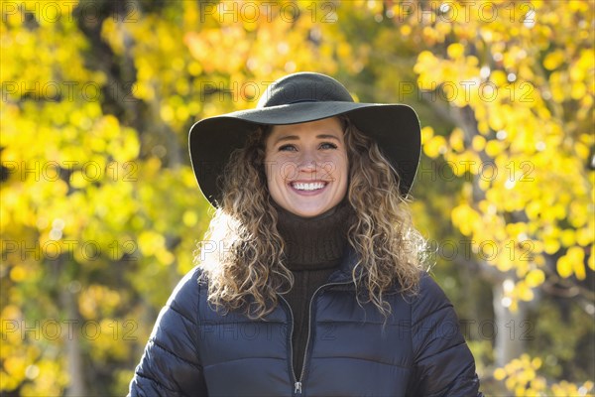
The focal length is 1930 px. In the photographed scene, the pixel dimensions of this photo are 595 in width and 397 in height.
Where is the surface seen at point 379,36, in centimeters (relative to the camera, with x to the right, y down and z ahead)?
(74, -146, 1737)

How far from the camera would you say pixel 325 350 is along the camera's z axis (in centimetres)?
560

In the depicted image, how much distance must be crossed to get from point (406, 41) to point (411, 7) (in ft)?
16.8

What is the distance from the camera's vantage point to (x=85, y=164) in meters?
17.7

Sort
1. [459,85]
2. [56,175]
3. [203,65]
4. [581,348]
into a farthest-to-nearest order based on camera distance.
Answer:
1. [581,348]
2. [56,175]
3. [203,65]
4. [459,85]

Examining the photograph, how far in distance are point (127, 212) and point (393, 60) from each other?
2.89m

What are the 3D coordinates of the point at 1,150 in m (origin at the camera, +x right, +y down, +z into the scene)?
(-3.26, -0.53, 21.23)

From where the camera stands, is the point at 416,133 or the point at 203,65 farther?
the point at 203,65

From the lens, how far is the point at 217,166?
21.2ft

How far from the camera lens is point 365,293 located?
5.80 m

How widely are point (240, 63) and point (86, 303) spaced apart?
34.6 ft

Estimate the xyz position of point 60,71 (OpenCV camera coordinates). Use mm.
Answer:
(-2362, -1263, 19250)

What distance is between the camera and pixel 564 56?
9422 millimetres

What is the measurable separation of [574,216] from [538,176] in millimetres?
444

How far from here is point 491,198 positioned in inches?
364

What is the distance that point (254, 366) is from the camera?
18.4ft

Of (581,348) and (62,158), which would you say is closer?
(62,158)

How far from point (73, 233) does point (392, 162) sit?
38.4 feet

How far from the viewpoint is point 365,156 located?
626cm

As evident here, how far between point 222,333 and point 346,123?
0.85 m

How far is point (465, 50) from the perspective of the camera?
11.8 m

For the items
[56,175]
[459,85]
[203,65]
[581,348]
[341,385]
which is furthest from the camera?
[581,348]
